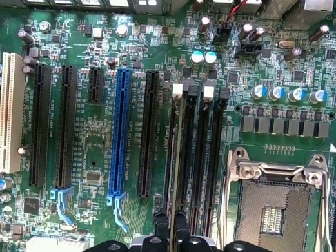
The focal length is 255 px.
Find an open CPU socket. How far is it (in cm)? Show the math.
Pixel: (275, 210)
Edges: (222, 191), (328, 213)
Span in pixels = √((328 − 222)² + (213 − 191)²) = 108 px
Physical span ≈ 7.6 cm
Distance from the camera = focal length × physical span ÷ span in pixels = 255 × 7.6 ÷ 108 = 17.9 cm
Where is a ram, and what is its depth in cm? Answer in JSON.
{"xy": [174, 159], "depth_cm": 18.5}
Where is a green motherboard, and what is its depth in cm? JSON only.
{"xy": [91, 185], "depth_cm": 19.3}
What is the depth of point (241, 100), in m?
0.182
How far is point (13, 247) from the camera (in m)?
0.199
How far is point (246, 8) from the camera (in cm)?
17.0
